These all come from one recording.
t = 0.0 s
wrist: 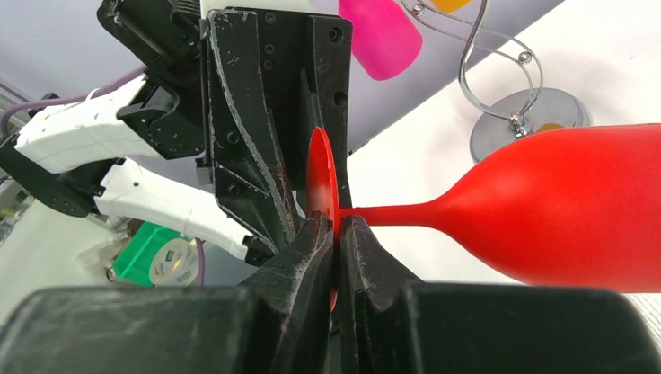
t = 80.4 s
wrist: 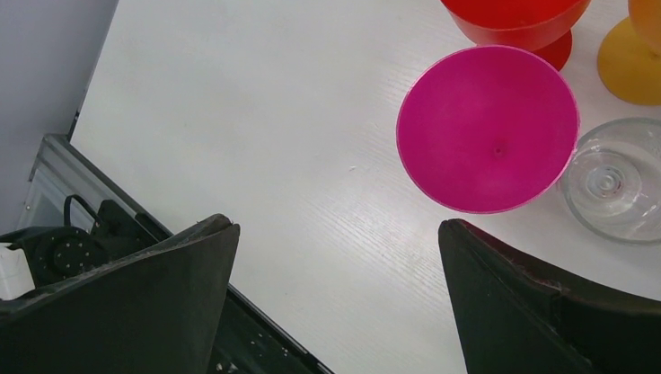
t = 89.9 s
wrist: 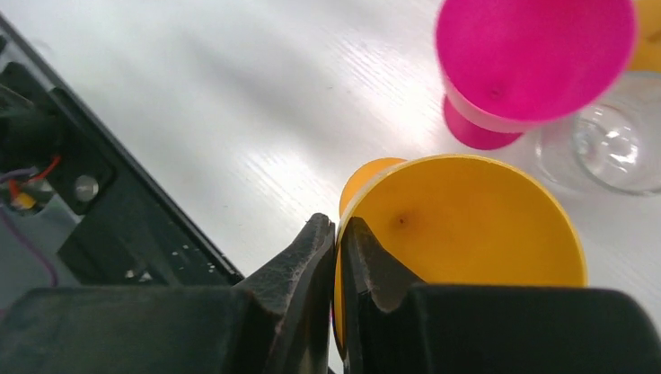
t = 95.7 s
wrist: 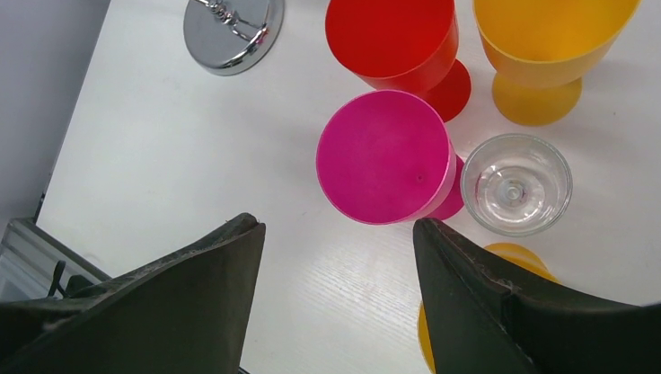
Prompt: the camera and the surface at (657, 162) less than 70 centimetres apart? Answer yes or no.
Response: yes

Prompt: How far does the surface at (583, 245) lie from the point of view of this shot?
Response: roughly 32.3 centimetres

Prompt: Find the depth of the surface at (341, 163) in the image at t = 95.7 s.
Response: roughly 26.2 centimetres

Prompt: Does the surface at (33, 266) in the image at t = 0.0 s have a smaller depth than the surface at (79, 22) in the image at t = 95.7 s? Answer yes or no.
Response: no

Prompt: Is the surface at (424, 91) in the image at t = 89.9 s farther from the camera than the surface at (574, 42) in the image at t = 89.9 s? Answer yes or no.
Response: yes

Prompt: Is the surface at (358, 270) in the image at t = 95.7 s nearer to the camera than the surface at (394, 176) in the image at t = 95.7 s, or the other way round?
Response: the surface at (394, 176) in the image at t = 95.7 s

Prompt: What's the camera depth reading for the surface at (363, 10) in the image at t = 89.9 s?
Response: roughly 35.8 centimetres

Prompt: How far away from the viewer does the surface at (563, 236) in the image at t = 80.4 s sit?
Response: roughly 31.0 centimetres

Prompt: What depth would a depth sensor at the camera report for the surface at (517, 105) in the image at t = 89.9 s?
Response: roughly 26.5 centimetres

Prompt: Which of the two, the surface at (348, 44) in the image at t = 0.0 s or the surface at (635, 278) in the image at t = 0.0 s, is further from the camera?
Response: the surface at (348, 44) in the image at t = 0.0 s

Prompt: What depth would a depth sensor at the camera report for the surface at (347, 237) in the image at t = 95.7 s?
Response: roughly 41.5 centimetres

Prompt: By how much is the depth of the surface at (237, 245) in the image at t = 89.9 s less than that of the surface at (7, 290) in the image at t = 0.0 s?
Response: 167.9 centimetres

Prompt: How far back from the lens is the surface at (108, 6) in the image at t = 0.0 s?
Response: roughly 24.7 centimetres

